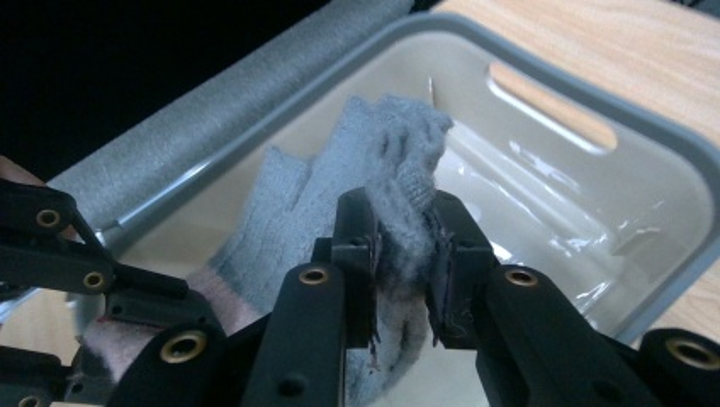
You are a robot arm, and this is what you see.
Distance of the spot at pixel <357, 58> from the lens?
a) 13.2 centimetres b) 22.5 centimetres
b
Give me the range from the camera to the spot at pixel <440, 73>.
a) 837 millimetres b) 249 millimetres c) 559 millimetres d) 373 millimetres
b
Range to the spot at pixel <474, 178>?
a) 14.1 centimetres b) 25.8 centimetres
b
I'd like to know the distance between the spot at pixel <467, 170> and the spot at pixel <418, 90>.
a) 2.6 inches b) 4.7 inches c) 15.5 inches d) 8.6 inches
a
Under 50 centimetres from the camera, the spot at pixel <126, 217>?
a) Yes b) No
a
